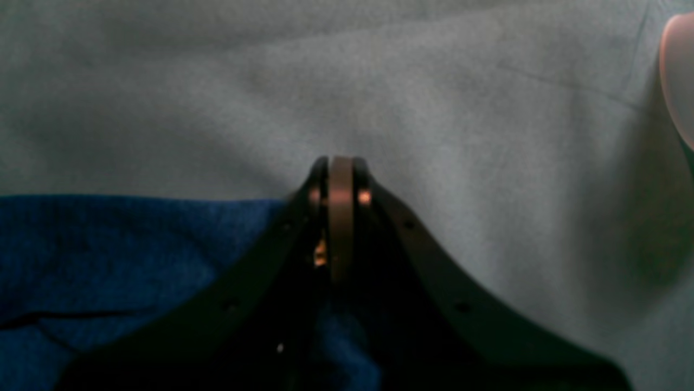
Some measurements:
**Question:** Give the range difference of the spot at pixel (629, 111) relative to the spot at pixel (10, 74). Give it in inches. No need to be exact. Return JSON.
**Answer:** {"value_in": 1}

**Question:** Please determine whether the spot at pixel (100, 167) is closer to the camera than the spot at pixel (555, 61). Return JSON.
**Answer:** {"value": true}

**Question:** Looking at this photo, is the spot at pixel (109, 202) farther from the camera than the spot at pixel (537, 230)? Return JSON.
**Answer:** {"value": false}

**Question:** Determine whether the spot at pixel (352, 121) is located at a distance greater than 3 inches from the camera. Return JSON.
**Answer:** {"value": true}

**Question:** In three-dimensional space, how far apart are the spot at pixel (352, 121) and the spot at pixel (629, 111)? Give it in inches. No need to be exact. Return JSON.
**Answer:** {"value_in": 5}

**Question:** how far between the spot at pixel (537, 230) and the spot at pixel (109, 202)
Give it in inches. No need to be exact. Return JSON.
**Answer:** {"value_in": 7}

